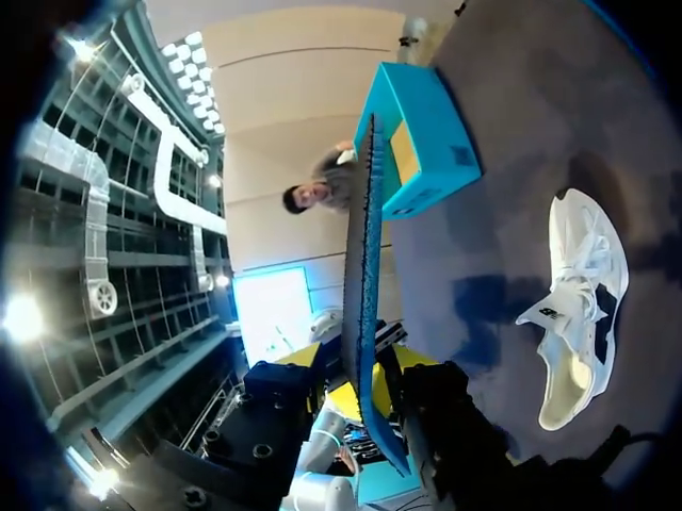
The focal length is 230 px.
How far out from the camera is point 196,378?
4074mm

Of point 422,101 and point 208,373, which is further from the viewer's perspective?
point 208,373

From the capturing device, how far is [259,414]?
0.06 metres

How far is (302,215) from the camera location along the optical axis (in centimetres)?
193.7

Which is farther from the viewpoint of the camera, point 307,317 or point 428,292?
point 307,317

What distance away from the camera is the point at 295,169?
191.8 cm

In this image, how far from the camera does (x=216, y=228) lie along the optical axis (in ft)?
16.55

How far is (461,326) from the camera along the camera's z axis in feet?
1.69

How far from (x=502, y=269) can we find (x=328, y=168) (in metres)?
1.80

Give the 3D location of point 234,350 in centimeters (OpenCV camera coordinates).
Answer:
(-360.5, 264.7, 558.4)

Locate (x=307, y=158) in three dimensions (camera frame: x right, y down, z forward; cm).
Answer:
(-46.6, -98.5, 193.7)

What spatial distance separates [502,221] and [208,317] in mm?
6923

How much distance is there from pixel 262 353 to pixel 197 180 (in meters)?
5.66

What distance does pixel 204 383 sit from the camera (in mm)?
4287

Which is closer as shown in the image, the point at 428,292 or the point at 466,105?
the point at 466,105

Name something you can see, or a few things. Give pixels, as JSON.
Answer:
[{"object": "shoe", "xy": [581, 289]}, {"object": "insole", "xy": [362, 235]}]

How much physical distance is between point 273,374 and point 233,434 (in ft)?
0.11

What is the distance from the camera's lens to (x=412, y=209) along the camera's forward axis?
1.909ft
